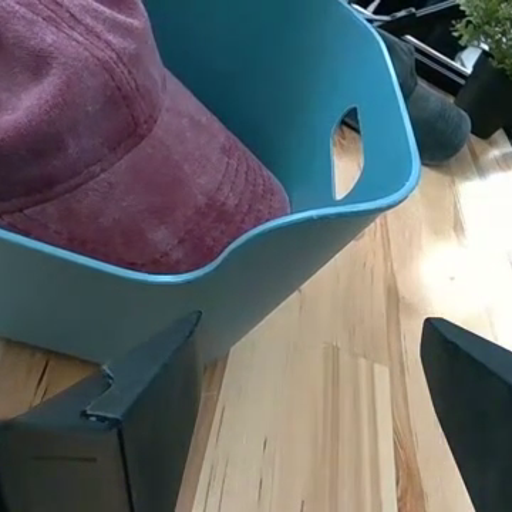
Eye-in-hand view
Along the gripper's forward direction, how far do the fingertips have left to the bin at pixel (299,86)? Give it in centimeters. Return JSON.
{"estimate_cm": 15.2}
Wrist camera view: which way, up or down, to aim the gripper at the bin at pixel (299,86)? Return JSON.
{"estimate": "up"}
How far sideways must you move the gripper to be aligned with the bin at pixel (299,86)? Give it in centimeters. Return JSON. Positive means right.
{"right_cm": -0.5}
